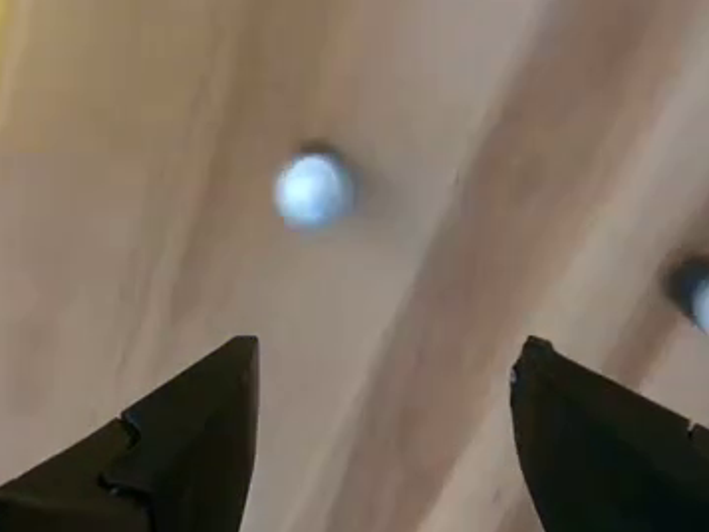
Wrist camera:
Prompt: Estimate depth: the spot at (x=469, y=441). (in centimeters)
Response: Depth: 23 centimeters.

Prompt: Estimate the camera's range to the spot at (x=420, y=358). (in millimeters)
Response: Around 214 millimeters.

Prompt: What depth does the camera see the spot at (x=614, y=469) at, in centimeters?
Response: That's 7 centimeters.

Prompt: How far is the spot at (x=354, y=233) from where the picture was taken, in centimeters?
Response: 20 centimeters from the camera.

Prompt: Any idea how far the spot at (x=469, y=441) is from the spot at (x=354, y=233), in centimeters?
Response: The distance is about 9 centimeters.

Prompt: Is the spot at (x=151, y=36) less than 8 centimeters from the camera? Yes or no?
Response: No

